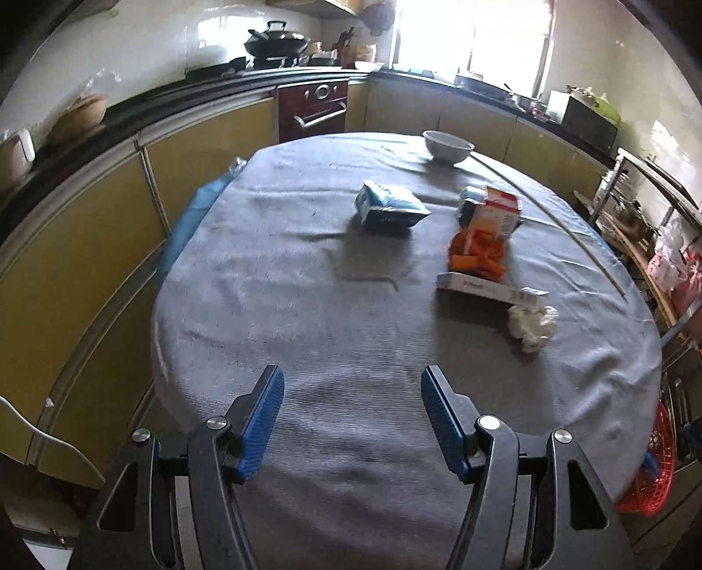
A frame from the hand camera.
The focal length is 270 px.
Point x=280, y=190 vs point x=204, y=407, which is nearer the lens? -> point x=204, y=407
How far does point x=263, y=376 sit from point x=280, y=190? -> 0.338 m
How much further from the camera does point x=273, y=520 appear to be than point x=263, y=376? -> 0.026 m
Measure point x=273, y=520 to point x=371, y=211, straight line. -> 0.305 m
Measure point x=400, y=373 to point x=204, y=407, straight line. -> 0.153 m
